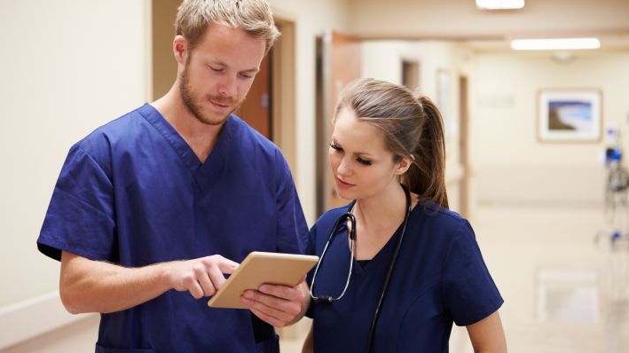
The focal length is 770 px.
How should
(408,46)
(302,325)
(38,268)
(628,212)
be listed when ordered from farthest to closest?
(628,212) → (408,46) → (302,325) → (38,268)

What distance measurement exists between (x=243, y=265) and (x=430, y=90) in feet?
24.3

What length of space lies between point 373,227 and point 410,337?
0.26 meters

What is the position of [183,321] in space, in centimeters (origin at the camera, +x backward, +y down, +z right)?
(-155, 29, -26)

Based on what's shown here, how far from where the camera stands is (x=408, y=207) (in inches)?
63.9

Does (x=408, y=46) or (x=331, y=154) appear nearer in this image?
(x=331, y=154)

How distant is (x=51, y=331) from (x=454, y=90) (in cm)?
773

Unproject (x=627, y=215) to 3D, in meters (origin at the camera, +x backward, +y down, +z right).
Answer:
(-11.20, 0.57, 4.56)

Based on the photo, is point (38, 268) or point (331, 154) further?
point (38, 268)

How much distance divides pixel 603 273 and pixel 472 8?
3.09 metres

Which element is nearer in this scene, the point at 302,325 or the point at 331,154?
the point at 331,154

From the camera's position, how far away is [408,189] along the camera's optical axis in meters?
1.65

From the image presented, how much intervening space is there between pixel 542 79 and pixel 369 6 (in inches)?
317

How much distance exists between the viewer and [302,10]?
15.8 ft

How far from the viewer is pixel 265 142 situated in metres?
1.76

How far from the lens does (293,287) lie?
1446mm

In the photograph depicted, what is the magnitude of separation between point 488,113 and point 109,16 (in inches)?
437

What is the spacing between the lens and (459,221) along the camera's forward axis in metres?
1.59

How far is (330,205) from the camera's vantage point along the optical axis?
5211 mm

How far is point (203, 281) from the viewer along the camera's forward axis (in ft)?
4.26

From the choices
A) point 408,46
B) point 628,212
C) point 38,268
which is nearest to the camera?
point 38,268

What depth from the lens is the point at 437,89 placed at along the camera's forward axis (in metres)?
8.59

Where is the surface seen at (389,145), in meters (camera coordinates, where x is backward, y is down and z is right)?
(-1.55, -0.06, 0.15)
